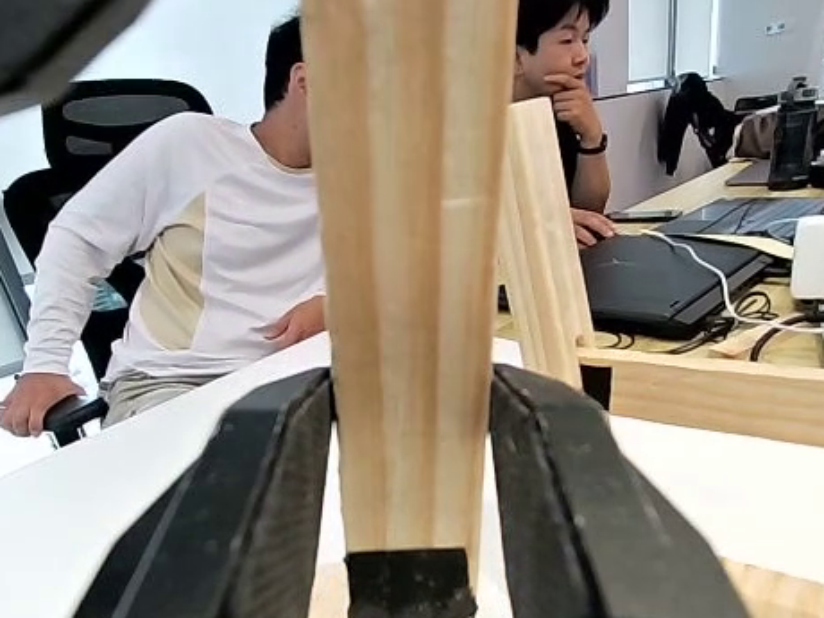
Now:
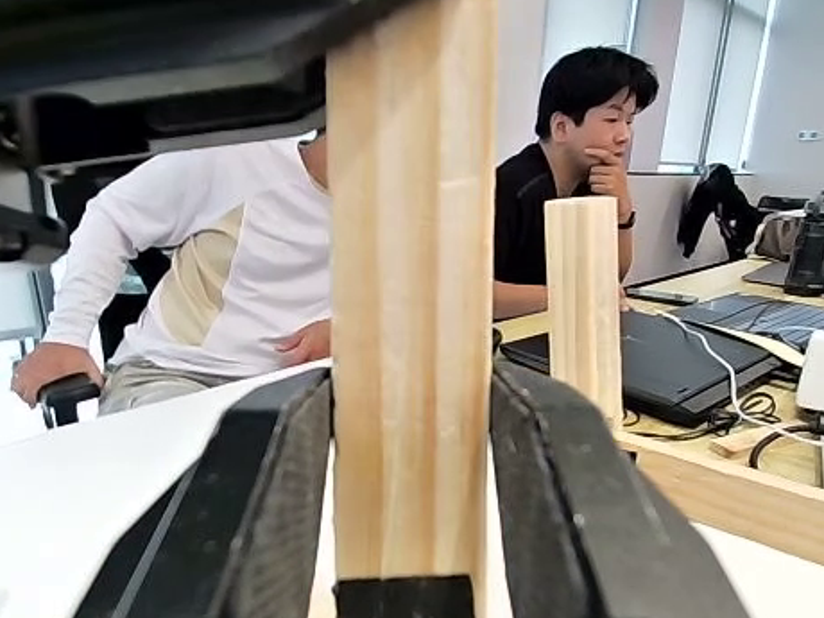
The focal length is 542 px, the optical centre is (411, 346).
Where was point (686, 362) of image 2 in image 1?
[676, 276]
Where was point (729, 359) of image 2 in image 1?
[719, 264]
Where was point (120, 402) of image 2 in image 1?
[120, 416]
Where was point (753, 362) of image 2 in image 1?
[743, 264]
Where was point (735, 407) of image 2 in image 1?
[730, 311]
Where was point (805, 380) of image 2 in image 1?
[796, 270]
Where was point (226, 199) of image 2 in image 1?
[186, 190]
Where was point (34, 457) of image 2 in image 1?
[31, 482]
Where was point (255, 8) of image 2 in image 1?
moved
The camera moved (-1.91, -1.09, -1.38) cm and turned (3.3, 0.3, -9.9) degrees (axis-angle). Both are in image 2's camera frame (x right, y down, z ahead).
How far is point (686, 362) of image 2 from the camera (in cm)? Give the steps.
In image 1: (676, 276)
Lens distortion: small
Without the rotation = (676, 276) rotated by (-3.3, -0.3, 9.9) degrees = (677, 353)
Parallax in x = 677 - 686 = -9 px, too small to triangulate
Estimated depth ≈ 67.8 cm
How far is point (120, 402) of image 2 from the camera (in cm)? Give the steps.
In image 1: (120, 416)
Lens distortion: small
Without the rotation = (120, 416) rotated by (-3.3, -0.3, 9.9) degrees = (104, 396)
Parallax in x = 104 - 120 = -16 px
Pixels from centre = 104 - 411 = -307 px
Depth = (focal length * move right - pixels from centre * move ahead) / parallax = (542 * (-1.91) - (-307) * (-1.38)) / (-16) = (-1035.22 - 423.66) / (-16) = -1458.88 / (-16) = 91.2 cm
